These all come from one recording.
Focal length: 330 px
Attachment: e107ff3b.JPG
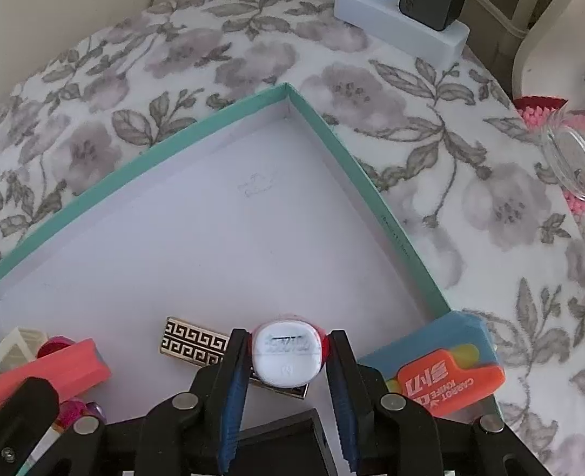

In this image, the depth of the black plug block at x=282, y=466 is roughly 12.3 cm.
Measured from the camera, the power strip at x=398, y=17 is 21.3 cm away.
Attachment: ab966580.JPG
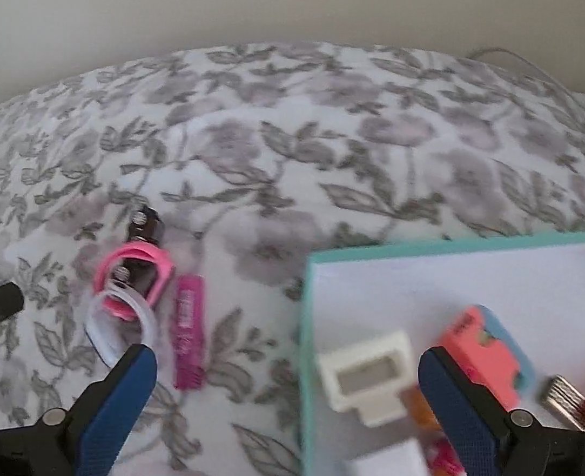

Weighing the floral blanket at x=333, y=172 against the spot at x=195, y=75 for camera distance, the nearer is the floral blanket at x=333, y=172.
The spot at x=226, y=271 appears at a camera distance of 23.7 cm.
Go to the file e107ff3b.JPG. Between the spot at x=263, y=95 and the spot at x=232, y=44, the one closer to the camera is the spot at x=263, y=95.
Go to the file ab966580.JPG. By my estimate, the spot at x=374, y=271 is 21.8 cm from the camera.
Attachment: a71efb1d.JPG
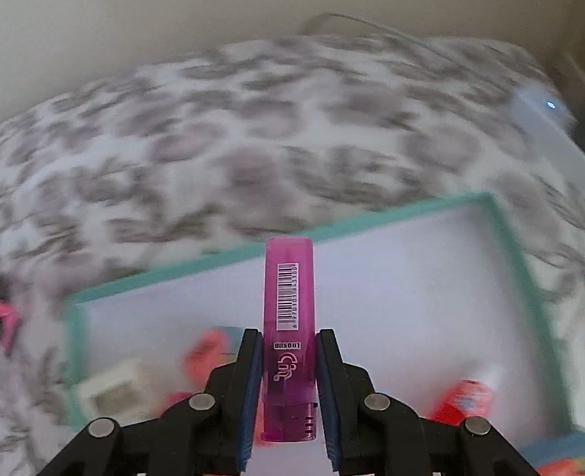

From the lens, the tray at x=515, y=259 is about 17.3 cm away.
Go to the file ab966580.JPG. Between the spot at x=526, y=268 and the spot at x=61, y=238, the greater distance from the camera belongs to the spot at x=61, y=238.
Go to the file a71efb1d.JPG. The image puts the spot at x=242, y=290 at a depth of 20.5 cm.
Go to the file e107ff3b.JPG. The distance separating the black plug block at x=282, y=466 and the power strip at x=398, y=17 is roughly 30.5 cm.
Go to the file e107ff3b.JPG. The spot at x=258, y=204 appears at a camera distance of 19.6 cm.
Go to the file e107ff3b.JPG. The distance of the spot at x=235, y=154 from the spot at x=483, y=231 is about 16.5 cm.
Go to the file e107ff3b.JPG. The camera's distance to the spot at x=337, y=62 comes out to 23.3 cm.
